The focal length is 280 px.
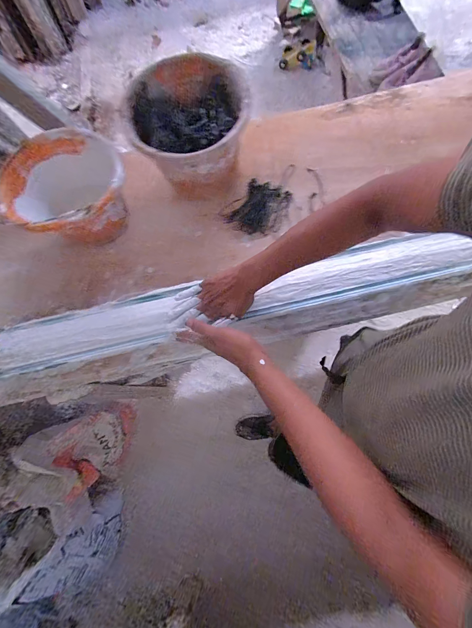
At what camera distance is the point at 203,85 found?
0.59 metres

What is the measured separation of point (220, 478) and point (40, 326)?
1.17m

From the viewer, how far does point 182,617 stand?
104.8 centimetres

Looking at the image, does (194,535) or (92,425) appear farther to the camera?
(194,535)

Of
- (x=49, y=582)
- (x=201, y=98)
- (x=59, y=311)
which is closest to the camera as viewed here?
(x=201, y=98)

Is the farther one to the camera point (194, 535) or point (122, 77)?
point (122, 77)

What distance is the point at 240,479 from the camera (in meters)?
1.41

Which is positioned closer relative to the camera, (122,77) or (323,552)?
(323,552)

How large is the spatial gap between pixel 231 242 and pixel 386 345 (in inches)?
16.38

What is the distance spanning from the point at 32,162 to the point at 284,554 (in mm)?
1676

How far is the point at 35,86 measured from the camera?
1.90m

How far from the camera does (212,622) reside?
108.1 cm

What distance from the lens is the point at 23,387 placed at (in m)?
0.63

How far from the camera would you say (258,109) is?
185.7 centimetres

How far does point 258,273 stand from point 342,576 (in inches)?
55.39

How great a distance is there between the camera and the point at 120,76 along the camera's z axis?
6.214 ft

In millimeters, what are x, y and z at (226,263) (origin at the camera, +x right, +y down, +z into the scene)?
(-21, -124, 670)

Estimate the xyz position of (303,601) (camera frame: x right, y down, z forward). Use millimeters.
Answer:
(277, 1171, 1182)

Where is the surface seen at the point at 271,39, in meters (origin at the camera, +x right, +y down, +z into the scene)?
(0.259, -2.031, 1.958)

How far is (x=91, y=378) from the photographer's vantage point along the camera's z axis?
2.098ft

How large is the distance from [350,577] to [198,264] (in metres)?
1.42

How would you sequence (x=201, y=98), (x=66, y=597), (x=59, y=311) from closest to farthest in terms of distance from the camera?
(x=201, y=98)
(x=59, y=311)
(x=66, y=597)

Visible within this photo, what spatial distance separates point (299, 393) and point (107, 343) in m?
0.40
